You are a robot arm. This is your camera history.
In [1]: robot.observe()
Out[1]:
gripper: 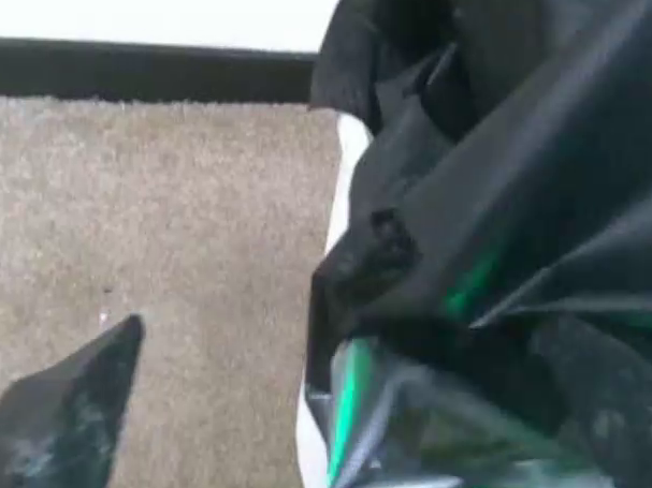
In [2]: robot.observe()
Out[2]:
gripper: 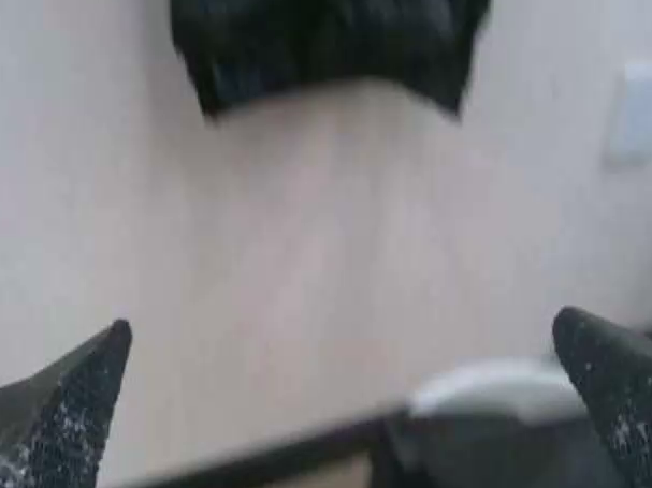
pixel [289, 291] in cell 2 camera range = 61.6 cm
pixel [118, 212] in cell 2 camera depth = 50.8 cm
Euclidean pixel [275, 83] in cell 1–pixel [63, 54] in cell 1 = 22.7 cm
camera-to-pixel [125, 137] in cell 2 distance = 48.6 cm
